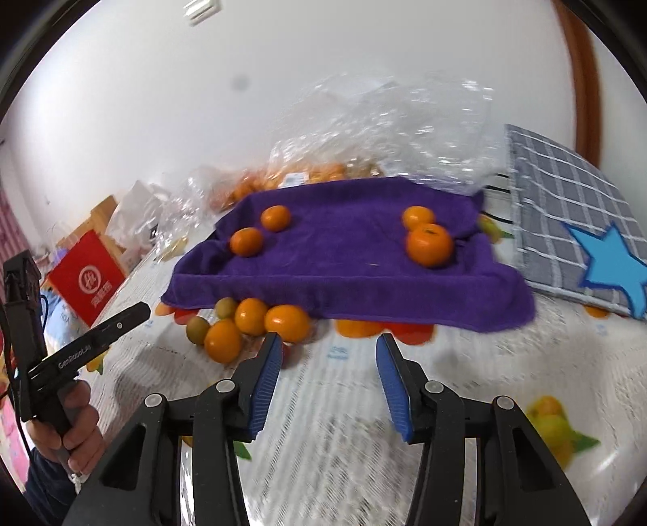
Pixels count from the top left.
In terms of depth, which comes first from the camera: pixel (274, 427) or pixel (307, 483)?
For pixel (274, 427) versus pixel (307, 483), closer to the camera is pixel (307, 483).

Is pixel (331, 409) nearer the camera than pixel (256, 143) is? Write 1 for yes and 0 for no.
1

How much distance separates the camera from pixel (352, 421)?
Seen from the camera, pixel (352, 421) lies at a depth of 0.141 metres.

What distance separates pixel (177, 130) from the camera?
Looking through the camera, pixel (177, 130) is about 0.494 metres away.

